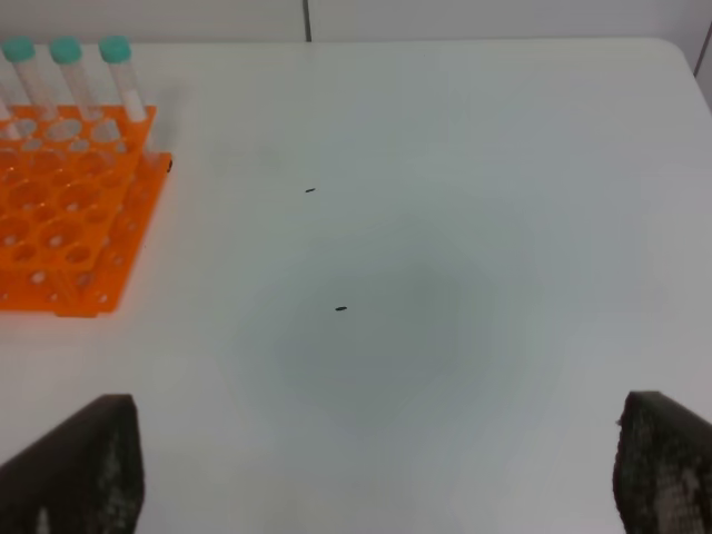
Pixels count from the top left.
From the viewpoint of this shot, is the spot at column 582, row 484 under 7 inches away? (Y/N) N
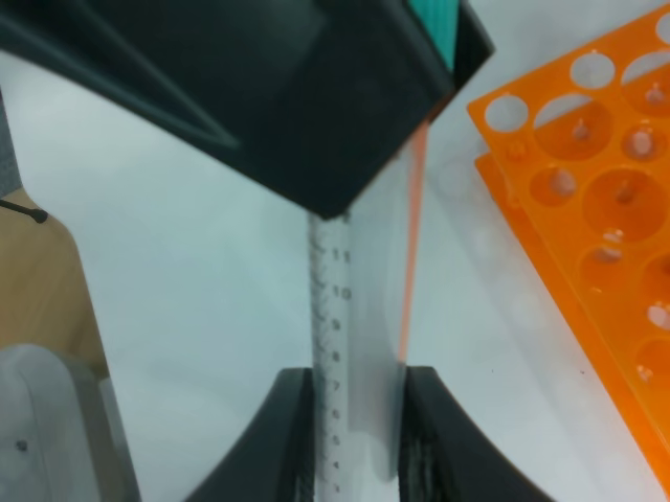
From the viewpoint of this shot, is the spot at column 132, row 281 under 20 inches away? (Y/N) Y
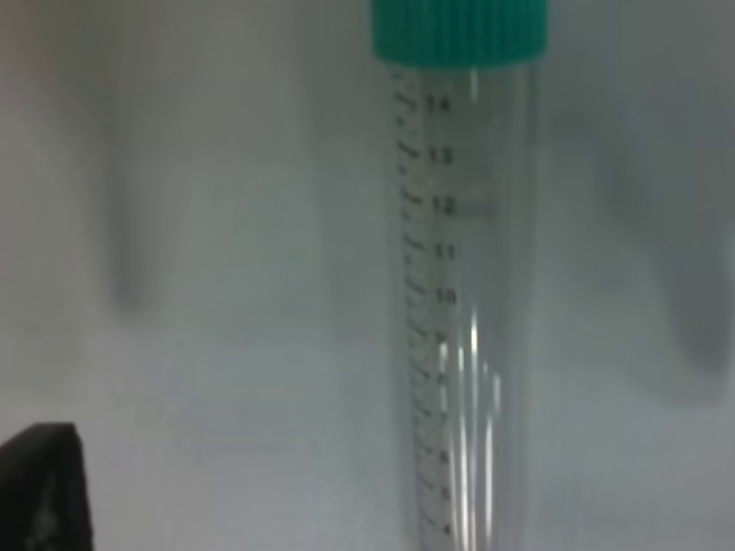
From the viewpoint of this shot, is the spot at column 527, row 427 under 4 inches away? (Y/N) N
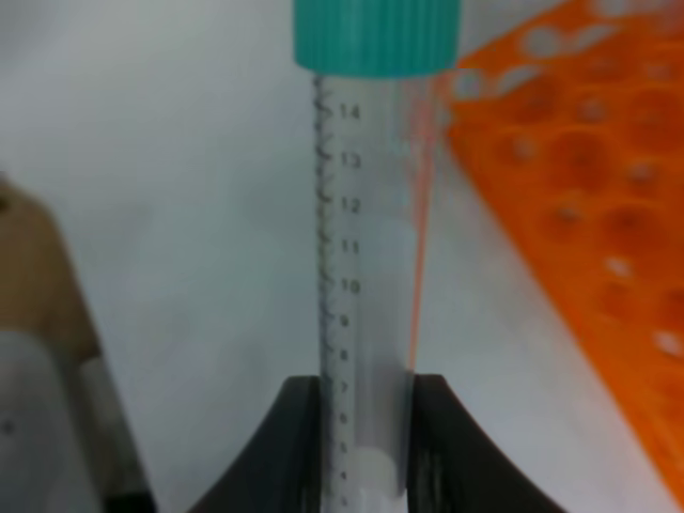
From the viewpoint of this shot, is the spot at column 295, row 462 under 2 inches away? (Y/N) N
